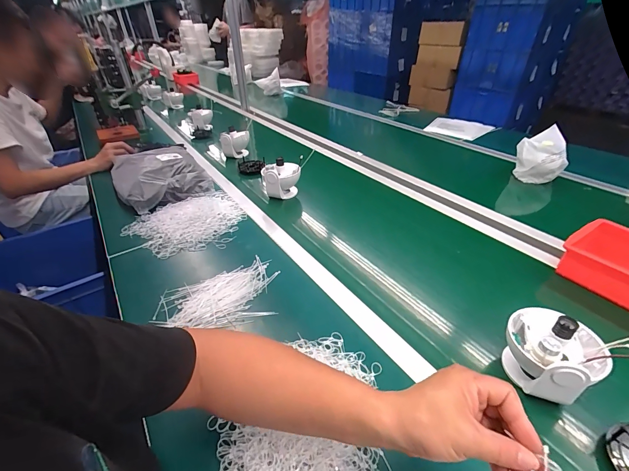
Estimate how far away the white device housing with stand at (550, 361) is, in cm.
43.5
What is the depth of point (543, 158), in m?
0.924
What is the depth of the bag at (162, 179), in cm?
97.9
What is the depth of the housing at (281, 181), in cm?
94.7
